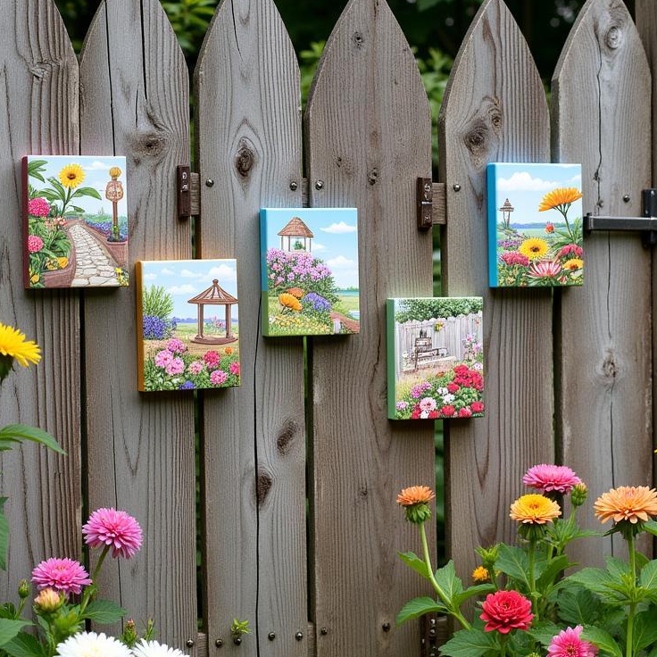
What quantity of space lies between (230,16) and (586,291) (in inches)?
49.9

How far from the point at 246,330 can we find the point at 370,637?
0.90 m

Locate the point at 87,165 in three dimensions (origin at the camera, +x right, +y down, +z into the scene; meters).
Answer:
(-0.58, -0.39, 2.60)

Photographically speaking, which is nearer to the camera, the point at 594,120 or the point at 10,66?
the point at 10,66

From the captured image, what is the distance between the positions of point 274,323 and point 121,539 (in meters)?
0.70

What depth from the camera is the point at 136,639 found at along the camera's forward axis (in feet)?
7.94

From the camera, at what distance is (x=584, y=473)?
124 inches

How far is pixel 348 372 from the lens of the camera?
290 centimetres

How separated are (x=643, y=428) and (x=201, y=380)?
137cm

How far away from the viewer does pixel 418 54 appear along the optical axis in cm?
789

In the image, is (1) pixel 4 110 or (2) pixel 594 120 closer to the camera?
(1) pixel 4 110

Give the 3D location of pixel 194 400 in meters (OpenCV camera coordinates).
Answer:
(-0.34, 0.18, 2.78)

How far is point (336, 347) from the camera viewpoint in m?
2.88

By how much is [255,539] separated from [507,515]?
29.2 inches

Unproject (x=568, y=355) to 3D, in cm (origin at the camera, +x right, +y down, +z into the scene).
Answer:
(69, 8, 313)

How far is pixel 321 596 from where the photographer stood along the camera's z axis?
2.87 meters

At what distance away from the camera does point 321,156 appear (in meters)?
2.88

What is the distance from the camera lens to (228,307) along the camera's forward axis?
273 cm

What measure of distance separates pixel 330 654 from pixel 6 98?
5.39 ft

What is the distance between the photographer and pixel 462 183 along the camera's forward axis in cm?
300
